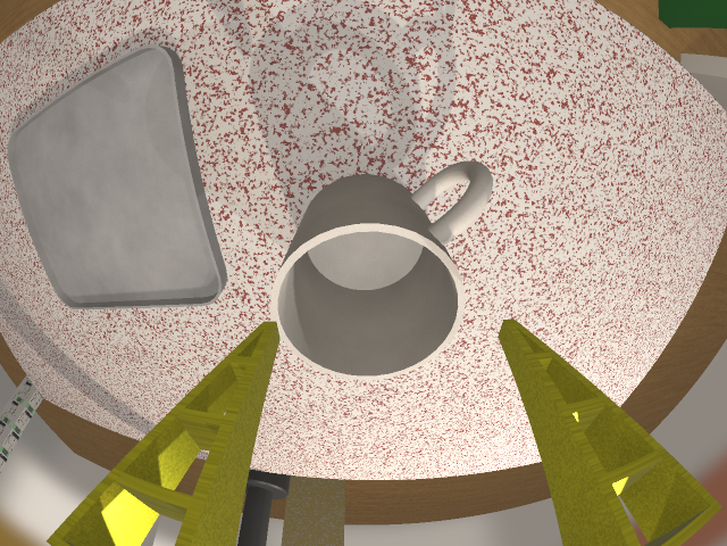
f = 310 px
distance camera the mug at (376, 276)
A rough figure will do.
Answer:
200 millimetres
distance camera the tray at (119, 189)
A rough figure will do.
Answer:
162 millimetres
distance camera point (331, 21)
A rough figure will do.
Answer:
124 millimetres
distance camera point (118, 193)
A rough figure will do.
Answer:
163 millimetres
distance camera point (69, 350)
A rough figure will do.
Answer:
254 millimetres
